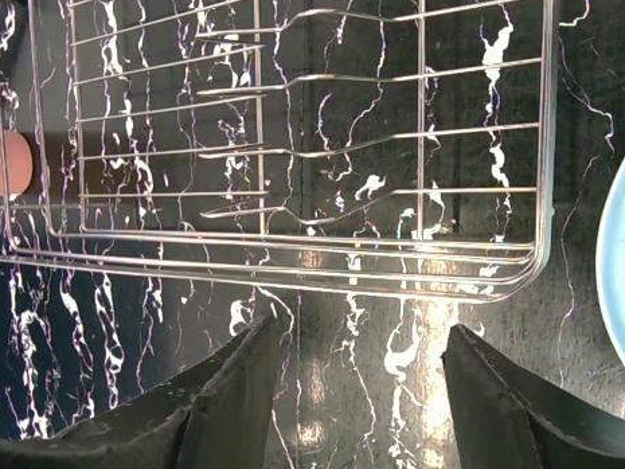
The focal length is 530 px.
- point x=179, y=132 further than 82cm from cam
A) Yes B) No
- B
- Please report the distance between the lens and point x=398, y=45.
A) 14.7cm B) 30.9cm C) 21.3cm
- B
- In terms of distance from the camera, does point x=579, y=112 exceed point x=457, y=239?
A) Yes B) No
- B
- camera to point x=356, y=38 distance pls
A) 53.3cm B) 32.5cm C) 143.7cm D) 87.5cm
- B
